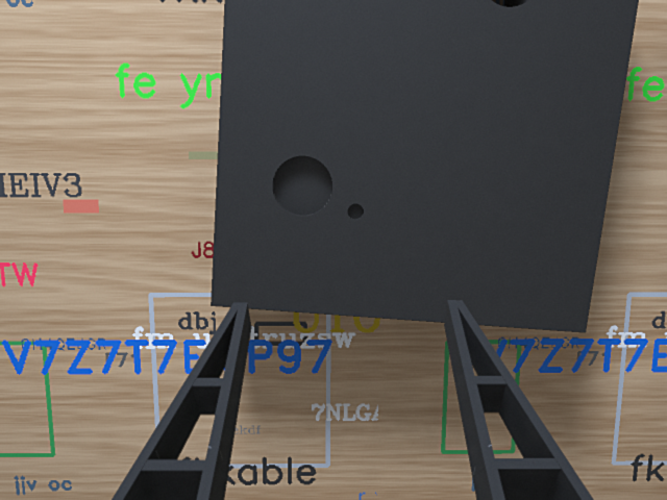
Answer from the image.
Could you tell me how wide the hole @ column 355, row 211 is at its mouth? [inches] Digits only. 0.3
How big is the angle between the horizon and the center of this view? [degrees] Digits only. 80
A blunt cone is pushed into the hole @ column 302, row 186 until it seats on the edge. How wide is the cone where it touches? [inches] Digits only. 1.2
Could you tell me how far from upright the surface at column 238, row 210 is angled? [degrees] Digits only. 90
